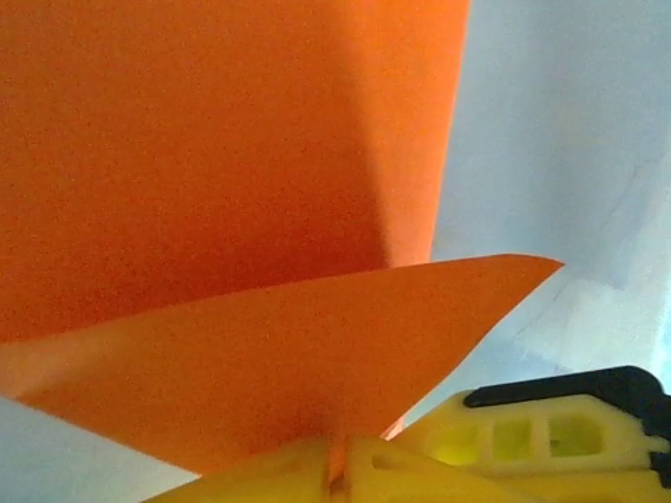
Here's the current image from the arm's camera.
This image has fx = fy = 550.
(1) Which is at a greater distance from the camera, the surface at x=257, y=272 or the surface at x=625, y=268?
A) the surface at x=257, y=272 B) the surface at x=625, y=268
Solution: B
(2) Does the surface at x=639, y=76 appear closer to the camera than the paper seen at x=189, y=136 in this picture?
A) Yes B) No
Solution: B
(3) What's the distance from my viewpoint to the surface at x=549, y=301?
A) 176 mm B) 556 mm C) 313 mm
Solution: A
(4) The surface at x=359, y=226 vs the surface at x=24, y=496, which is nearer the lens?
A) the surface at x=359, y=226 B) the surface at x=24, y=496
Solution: B
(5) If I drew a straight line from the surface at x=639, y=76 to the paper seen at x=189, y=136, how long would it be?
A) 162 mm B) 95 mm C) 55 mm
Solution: A
